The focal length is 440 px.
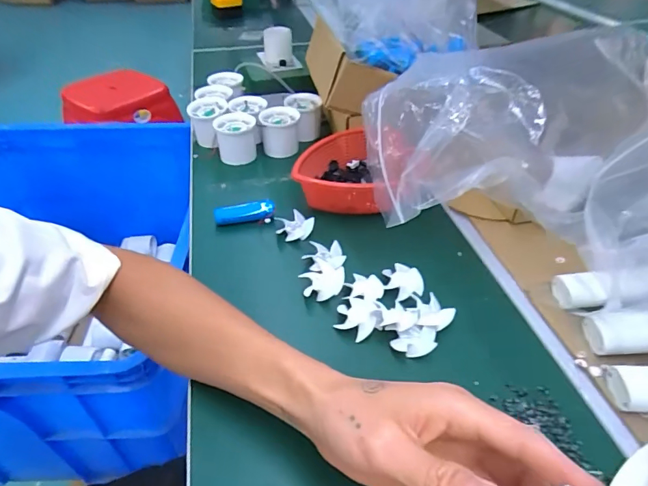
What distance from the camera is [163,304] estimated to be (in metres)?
0.326

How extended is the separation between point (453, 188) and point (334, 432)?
0.770 ft

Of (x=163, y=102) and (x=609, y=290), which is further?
(x=163, y=102)

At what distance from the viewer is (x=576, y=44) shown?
1.259ft

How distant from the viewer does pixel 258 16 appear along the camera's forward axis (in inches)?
42.77

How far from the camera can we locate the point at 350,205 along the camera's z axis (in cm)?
49.7

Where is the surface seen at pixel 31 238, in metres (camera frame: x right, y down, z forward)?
(-0.195, -0.003, 0.284)

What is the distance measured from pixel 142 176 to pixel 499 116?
751 millimetres

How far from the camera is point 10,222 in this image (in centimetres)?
27.9

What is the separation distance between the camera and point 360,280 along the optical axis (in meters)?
0.420

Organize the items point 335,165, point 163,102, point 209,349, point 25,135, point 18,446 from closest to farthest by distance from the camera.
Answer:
1. point 209,349
2. point 335,165
3. point 18,446
4. point 25,135
5. point 163,102

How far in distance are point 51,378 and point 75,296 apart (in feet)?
0.745

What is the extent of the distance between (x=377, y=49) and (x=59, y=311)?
42.4 cm

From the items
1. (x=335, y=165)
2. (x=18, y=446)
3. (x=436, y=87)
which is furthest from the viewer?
(x=18, y=446)

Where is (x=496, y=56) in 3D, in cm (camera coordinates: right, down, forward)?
(15.2, -16.4, 39.3)

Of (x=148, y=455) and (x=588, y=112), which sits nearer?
(x=588, y=112)

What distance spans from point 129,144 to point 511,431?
86.4 centimetres

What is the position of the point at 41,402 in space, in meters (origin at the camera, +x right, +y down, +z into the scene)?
(-0.329, 0.185, 0.494)

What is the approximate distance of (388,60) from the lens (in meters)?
0.512

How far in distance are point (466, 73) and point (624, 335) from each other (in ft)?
0.804

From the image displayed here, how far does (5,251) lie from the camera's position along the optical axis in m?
0.263

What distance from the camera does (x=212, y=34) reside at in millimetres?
1063
